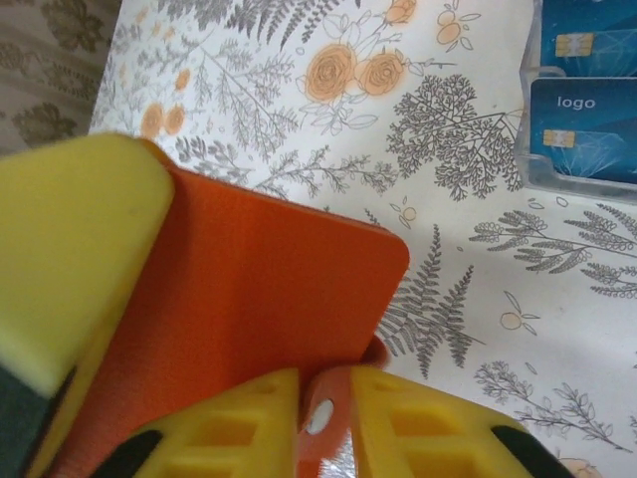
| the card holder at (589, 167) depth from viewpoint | 15.4 centimetres |
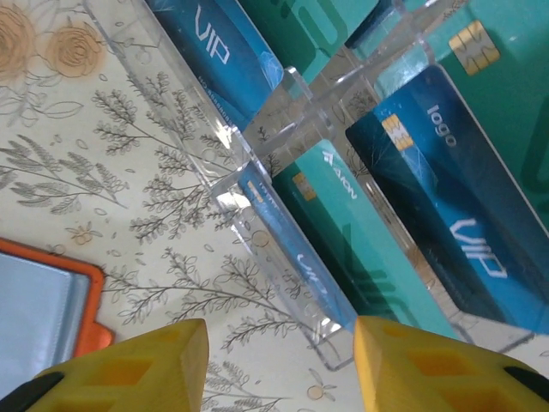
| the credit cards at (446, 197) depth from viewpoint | 10.1 centimetres |
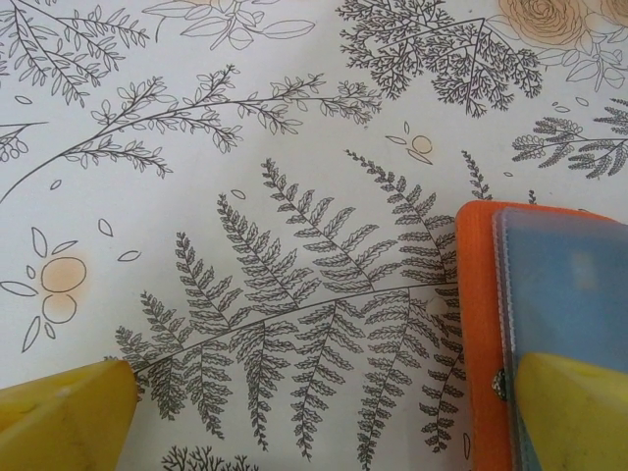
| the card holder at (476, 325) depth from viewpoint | 10.1 centimetres |
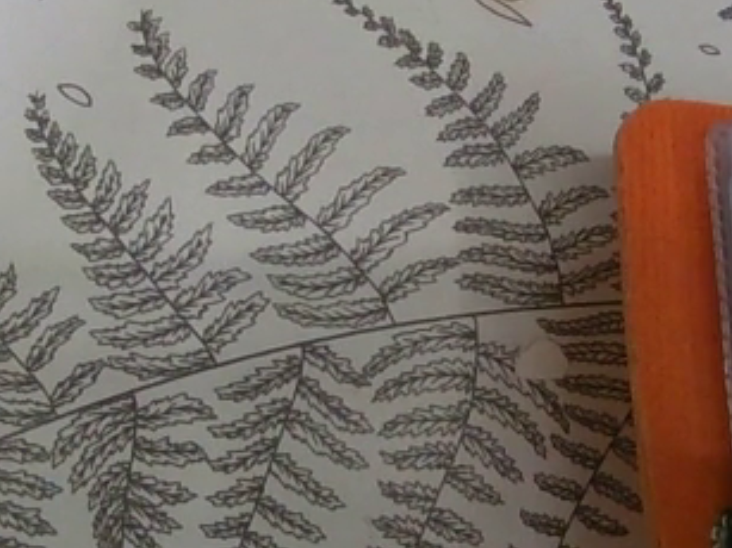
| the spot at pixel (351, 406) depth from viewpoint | 12.7 centimetres |
